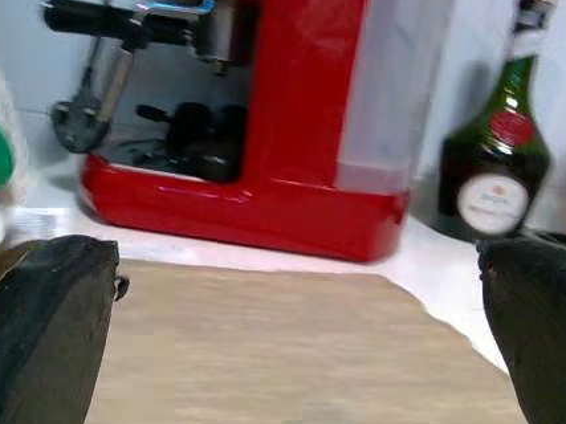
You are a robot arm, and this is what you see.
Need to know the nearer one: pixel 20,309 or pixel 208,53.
pixel 20,309
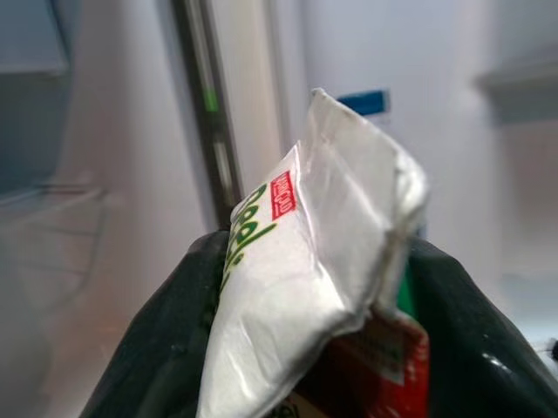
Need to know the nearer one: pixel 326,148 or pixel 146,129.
pixel 326,148
